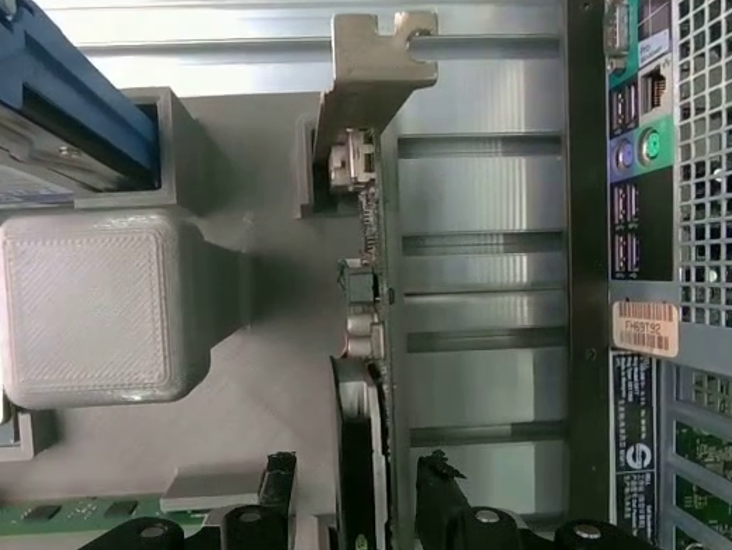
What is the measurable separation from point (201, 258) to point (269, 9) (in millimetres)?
166

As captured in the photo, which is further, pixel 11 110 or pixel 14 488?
pixel 14 488

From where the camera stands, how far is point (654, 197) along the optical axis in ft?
0.624

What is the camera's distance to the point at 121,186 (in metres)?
0.171

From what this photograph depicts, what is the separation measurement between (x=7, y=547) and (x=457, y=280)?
21.1 centimetres

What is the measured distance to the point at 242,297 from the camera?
0.213m

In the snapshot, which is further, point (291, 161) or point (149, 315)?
point (291, 161)

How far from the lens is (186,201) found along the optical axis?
18.7 cm

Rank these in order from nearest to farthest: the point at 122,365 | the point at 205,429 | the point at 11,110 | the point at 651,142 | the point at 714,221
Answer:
1. the point at 122,365
2. the point at 11,110
3. the point at 714,221
4. the point at 651,142
5. the point at 205,429

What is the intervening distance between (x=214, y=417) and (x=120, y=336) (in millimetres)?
150

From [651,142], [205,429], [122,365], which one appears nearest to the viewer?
[122,365]

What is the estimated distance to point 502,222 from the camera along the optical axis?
9.14 inches

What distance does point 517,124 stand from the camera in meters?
0.233

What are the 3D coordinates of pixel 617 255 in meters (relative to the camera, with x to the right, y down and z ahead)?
(0.094, -0.007, 0.213)

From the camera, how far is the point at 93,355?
7.6cm

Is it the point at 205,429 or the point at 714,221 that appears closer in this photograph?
the point at 714,221

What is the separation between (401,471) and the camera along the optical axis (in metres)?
0.224

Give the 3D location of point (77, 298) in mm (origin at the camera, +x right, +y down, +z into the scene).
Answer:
(-41, 3, 76)

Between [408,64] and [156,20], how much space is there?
0.164 m

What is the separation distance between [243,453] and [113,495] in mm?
55

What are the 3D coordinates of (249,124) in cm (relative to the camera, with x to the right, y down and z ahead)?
(-4.6, -5.9, 21.8)

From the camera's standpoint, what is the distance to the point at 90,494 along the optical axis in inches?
8.27

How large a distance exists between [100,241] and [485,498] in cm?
20.3
